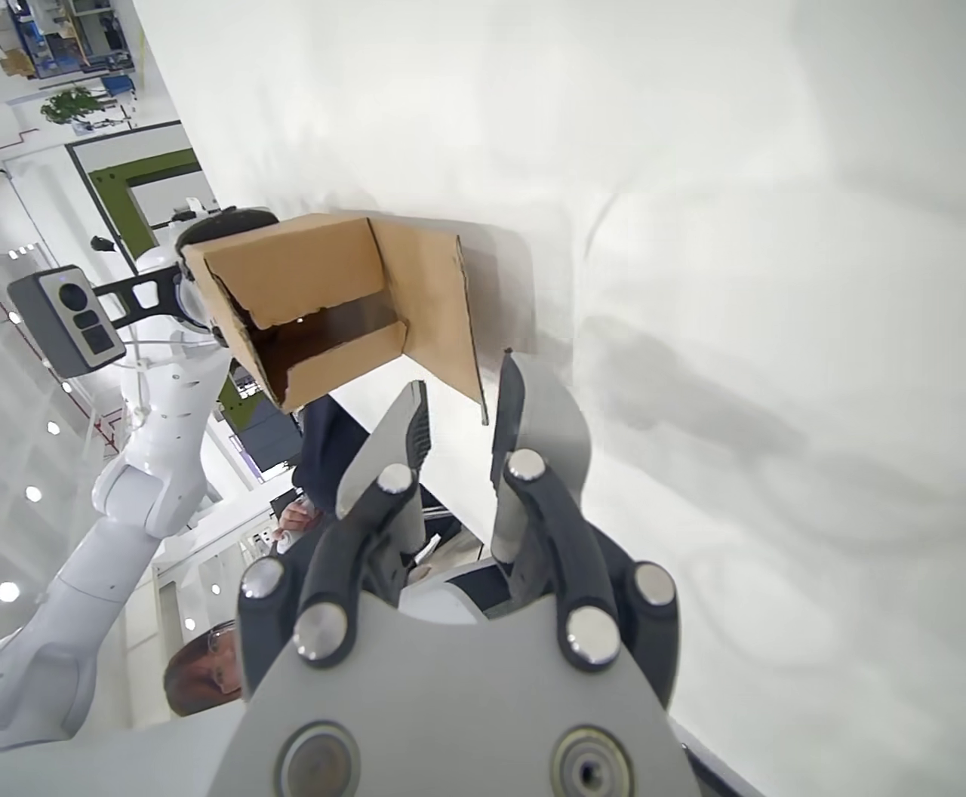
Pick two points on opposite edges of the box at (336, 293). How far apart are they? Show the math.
Real size ≈ 8.1 cm
Opposite edges: (332, 389), (341, 216)
Apparent size = √((341 − 332)² + (389 − 216)²) = 173 px
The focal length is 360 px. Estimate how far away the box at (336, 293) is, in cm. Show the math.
Depth = focal length × real size / apparent size = 360 × 8.1 / 173 = 16.9 cm
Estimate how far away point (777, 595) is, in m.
0.10
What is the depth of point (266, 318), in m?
0.15
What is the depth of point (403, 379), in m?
0.29
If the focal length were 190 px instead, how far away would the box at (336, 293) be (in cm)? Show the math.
Depth = focal length × real size / apparent size = 190 × 8.1 / 173 = 8.9 cm
